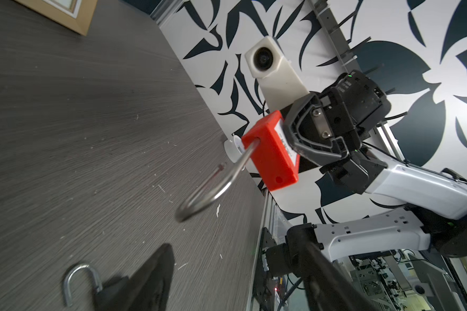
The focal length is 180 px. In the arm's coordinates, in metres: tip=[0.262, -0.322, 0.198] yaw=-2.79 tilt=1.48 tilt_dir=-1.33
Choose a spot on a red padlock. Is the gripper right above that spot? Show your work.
Red padlock: pixel (275, 160)
Spot straight below the gripper: below the picture
Gap right in the picture ~ -0.010 m
Gap up in the picture ~ 0.037 m
Picture right, in the arm's axes = (cos(yaw), sin(yaw)) = (cos(-2.79), sin(-2.79)) = (-0.939, -0.344)
Picture up, in the arm's axes = (-sin(yaw), cos(yaw)) = (0.344, -0.939)
Move = gap right * picture right + gap up * picture up = -0.010 * (-0.939, -0.344) + 0.037 * (0.344, -0.939) = (0.022, -0.031) m
Target = tip + move = (0.262, -0.322) + (0.022, -0.031) = (0.284, -0.353) m
Distance to move = sqrt(0.022**2 + (-0.031)**2) = 0.038 m
Lined up (within 0.02 m)? 0.038 >= 0.02, so no
